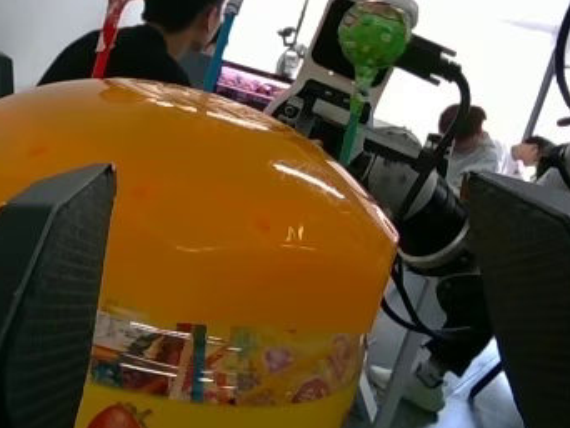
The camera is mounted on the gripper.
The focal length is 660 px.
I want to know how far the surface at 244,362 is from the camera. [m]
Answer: 0.144 meters
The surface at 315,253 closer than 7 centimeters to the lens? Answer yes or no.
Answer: no
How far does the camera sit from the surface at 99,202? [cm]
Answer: 9.5 centimeters
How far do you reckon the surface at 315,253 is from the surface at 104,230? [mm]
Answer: 60 millimeters
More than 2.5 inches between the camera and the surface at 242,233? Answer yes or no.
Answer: yes
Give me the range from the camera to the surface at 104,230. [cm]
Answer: 9.8 centimeters
